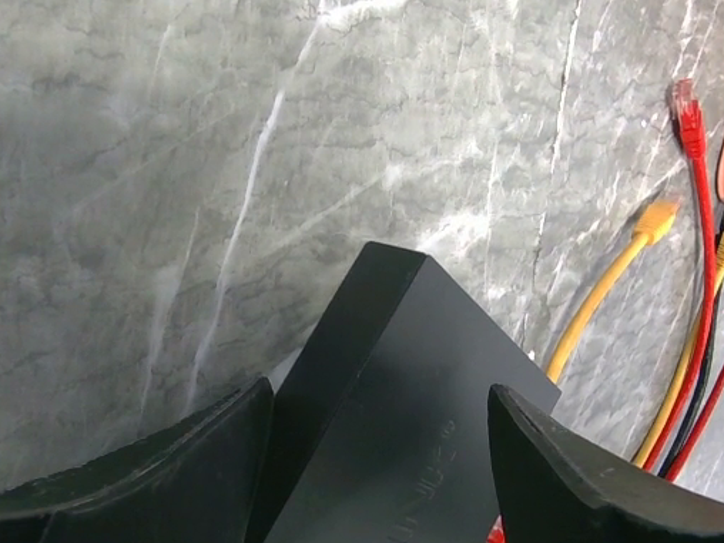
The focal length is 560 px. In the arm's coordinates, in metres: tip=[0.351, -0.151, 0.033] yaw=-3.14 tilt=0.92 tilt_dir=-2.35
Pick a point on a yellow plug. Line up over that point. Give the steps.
Yellow plug: pixel (659, 217)
Spot straight below the gripper: (373, 394)
Error right in the picture ≈ 0.181 m
Error up in the picture ≈ 0.039 m
Picture right, in the arm's axes = (cos(yaw), sin(yaw)) = (cos(-3.14), sin(-3.14)) = (-1.000, -0.002)
Picture up, in the arm's axes = (-sin(yaw), cos(yaw)) = (0.002, -1.000)
Move = error right * picture right + error up * picture up = 0.181 * (-1.000, -0.002) + 0.039 * (0.002, -1.000) = (-0.181, -0.039) m
Target = tip + move = (0.351, -0.151) + (-0.181, -0.039) = (0.170, -0.190) m
Distance to move = sqrt((-0.181)^2 + (-0.039)^2) = 0.185 m
Lined up to begin with (within 0.02 m)? 0.185 >= 0.02, so no
